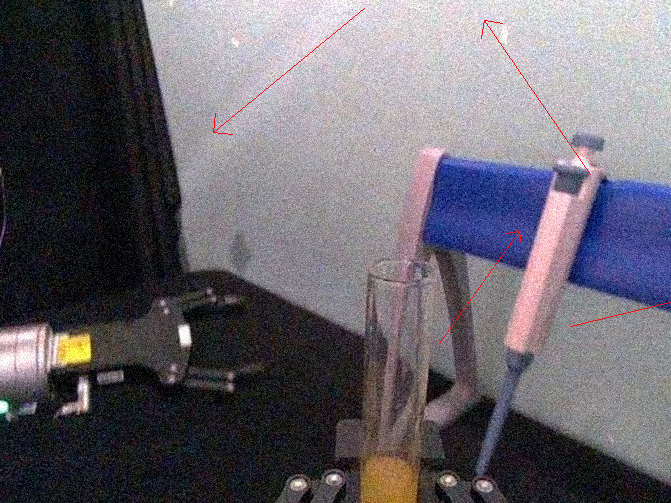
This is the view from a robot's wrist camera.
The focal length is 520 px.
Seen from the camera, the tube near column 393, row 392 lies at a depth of 124 mm.
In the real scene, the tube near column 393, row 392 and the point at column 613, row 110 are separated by 367 mm, point to point.
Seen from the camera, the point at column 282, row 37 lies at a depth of 681 mm.
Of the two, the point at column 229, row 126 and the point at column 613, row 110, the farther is the point at column 229, row 126.
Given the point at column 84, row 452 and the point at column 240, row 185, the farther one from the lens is the point at column 240, row 185.
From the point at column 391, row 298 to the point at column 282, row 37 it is 639 mm.
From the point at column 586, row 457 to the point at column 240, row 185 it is 622 mm.
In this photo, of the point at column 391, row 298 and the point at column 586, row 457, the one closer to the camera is the point at column 391, row 298.
